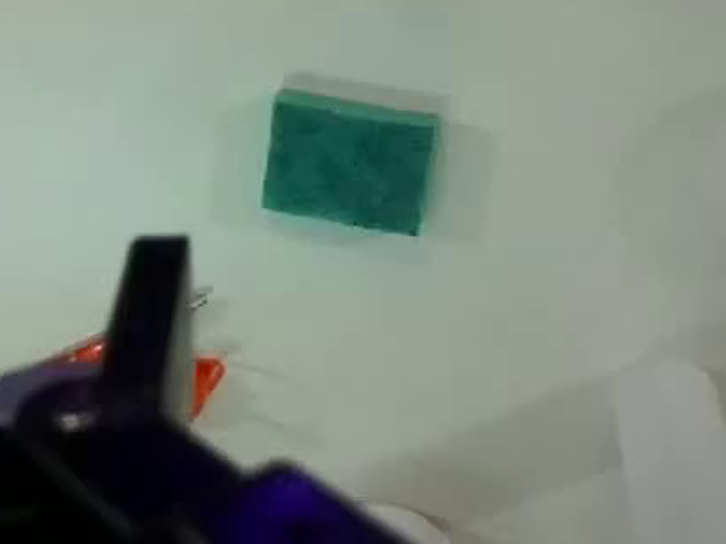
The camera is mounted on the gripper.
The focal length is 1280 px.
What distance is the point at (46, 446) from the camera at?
0.111 m.
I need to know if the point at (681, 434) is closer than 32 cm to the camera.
Nope.
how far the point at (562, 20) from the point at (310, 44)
0.121 m.
